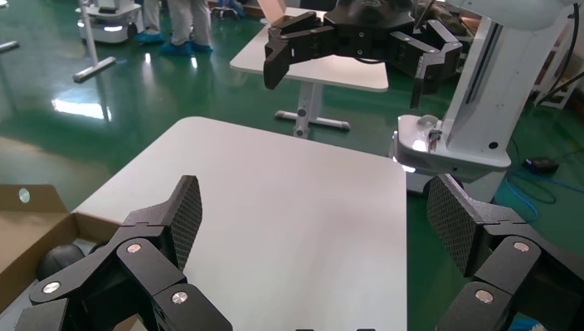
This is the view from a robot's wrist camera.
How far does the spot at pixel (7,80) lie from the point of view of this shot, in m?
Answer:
Close to 2.922 meters.
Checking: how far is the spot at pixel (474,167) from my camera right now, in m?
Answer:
Around 1.853 meters.
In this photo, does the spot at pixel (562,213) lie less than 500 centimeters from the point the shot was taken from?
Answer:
Yes
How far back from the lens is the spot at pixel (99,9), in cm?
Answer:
It's 363.7 centimeters away.
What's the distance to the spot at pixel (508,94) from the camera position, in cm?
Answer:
Somewhere near 168.0 centimeters.
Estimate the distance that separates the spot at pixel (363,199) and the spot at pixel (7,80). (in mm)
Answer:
Around 3395 millimeters, point to point.
